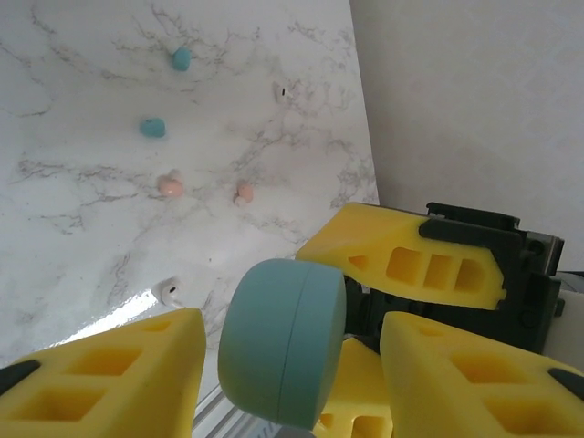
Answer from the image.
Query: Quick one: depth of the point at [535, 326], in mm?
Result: 122 mm
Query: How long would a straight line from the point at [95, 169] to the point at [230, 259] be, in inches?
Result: 6.6 in
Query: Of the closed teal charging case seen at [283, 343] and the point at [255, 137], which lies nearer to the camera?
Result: the closed teal charging case seen at [283, 343]
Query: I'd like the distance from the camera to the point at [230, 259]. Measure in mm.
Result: 398 mm
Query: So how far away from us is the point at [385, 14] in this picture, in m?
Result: 0.660 m
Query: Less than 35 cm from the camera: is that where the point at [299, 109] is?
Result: no
